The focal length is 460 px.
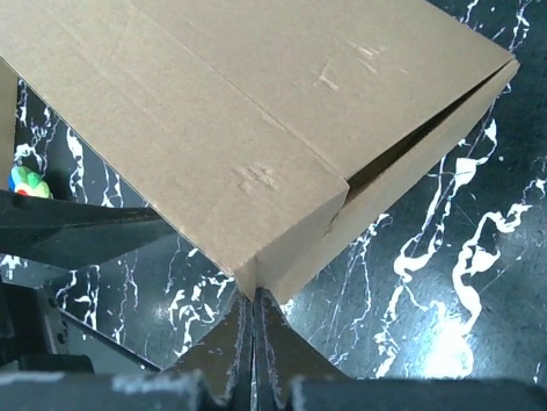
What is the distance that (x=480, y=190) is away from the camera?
1.015 feet

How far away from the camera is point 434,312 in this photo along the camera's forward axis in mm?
322

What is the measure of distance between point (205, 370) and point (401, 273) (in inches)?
10.77

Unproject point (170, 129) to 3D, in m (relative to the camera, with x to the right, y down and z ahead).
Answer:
(-0.030, -0.022, 0.135)

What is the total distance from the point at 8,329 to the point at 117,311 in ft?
0.907

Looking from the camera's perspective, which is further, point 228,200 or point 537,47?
point 537,47

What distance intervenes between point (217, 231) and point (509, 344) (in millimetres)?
266

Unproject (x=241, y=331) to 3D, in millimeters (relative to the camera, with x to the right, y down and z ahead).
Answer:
(-7, 29, 101)

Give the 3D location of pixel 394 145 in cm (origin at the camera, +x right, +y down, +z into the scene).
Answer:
(3.9, -1.9, 14.9)

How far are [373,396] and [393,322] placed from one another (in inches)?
12.62

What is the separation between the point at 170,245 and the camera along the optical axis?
0.415 metres

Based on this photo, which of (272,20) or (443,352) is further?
(443,352)

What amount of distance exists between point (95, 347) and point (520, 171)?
0.416 meters

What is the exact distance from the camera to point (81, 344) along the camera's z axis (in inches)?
18.31

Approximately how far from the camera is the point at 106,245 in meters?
0.220

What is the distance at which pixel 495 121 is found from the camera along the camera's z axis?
12.02 inches

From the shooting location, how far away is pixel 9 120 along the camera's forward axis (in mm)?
493

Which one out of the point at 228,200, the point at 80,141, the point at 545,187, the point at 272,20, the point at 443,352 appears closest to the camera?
the point at 228,200

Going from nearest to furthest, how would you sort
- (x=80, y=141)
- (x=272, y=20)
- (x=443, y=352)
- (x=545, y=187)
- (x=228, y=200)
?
(x=228, y=200) < (x=272, y=20) < (x=545, y=187) < (x=443, y=352) < (x=80, y=141)

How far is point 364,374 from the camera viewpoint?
0.343m

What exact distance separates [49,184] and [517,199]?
1.440ft

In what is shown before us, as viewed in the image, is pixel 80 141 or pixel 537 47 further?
pixel 80 141

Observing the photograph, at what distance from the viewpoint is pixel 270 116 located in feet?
0.470
